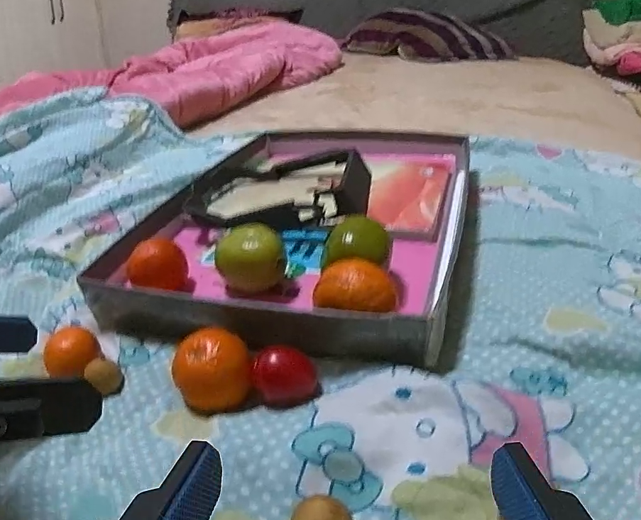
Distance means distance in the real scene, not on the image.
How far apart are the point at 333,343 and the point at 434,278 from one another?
0.088 meters

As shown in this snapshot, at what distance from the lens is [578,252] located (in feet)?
0.868

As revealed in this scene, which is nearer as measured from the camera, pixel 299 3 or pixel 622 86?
pixel 622 86

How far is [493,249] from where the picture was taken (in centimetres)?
28.1

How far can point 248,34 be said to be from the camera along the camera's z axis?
138.4cm

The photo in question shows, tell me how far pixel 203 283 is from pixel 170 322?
51mm

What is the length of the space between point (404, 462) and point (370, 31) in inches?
66.89

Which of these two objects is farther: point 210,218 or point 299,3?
point 299,3

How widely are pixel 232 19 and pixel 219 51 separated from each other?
80.8 centimetres

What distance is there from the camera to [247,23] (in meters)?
1.932

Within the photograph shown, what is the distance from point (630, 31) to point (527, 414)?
1676mm

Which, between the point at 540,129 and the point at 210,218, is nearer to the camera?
the point at 210,218

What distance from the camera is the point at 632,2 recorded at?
1115 millimetres

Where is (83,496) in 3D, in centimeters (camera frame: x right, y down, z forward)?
(-10.8, 9.8, 15.1)

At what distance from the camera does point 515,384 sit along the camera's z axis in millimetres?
172

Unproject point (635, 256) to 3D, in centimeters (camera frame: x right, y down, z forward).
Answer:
(22.3, -1.2, 25.6)

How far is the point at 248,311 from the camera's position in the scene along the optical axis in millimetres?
209

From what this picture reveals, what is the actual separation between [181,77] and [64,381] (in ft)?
2.465

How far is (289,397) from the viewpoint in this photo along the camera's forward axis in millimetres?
189

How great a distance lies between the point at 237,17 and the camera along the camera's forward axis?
6.521 ft

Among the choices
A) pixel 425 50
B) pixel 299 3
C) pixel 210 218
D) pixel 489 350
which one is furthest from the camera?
pixel 299 3

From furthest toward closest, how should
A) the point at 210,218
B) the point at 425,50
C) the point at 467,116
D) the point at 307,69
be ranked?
the point at 425,50, the point at 307,69, the point at 467,116, the point at 210,218

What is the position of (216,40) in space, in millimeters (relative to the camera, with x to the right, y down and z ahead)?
(-375, -790, 1391)
